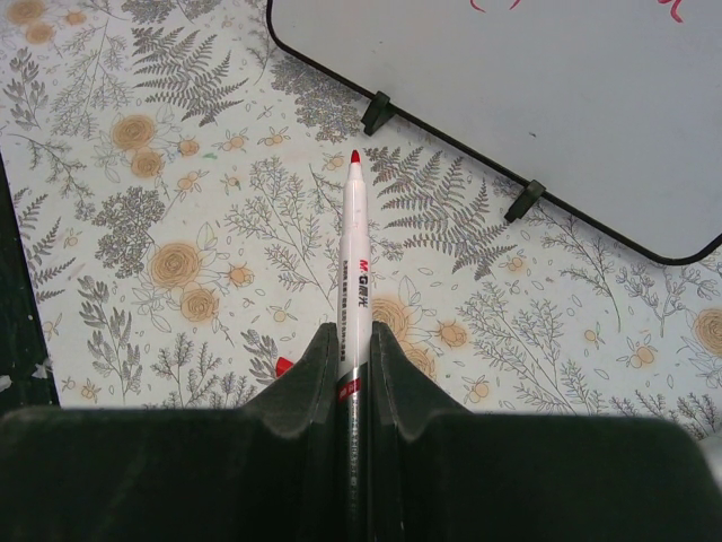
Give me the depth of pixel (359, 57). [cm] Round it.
about 38 centimeters

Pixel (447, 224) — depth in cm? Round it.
about 37 centimeters

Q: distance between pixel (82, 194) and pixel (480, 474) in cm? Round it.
about 44 centimeters

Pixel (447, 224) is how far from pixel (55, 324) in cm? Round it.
about 32 centimeters

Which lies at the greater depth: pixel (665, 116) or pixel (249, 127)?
pixel (249, 127)

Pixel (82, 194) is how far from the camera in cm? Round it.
about 38 centimeters

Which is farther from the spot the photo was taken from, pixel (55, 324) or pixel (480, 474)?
pixel (55, 324)

